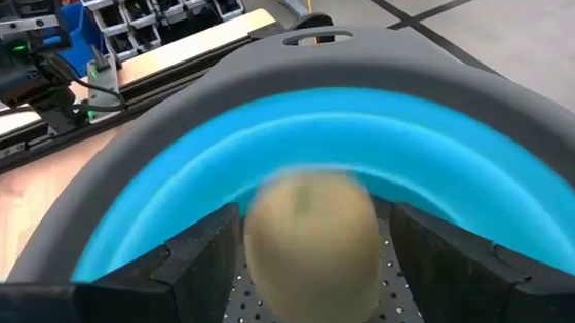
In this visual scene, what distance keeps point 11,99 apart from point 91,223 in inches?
16.50

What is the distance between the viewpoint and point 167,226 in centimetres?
14.9

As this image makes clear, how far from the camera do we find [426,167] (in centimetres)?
14.5

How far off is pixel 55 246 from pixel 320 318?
0.097 m

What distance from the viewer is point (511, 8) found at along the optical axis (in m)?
2.014

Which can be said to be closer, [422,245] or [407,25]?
[422,245]

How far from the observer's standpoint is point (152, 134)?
14.4 cm

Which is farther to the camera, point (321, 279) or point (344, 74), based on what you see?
point (344, 74)

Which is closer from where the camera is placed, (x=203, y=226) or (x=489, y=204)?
(x=203, y=226)

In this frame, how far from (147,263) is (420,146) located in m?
0.120

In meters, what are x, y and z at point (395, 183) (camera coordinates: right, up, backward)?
(0.050, -0.010, -0.154)

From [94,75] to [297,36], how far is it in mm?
537

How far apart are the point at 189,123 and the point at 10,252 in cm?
40.4

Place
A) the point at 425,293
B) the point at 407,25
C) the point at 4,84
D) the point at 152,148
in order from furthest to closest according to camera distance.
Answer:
1. the point at 407,25
2. the point at 4,84
3. the point at 152,148
4. the point at 425,293

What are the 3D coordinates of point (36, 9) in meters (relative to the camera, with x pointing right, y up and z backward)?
(-0.234, 0.142, -0.300)

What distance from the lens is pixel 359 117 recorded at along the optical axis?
0.152 m

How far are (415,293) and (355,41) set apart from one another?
0.113 metres

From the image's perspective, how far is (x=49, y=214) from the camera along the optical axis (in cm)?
11.9

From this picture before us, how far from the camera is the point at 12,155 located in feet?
1.568

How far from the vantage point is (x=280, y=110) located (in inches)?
6.21

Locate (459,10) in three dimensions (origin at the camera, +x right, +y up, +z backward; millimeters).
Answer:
(1087, 955, -2093)

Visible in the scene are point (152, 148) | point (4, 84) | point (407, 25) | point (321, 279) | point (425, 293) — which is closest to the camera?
point (425, 293)

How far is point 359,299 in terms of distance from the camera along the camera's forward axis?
0.389 feet
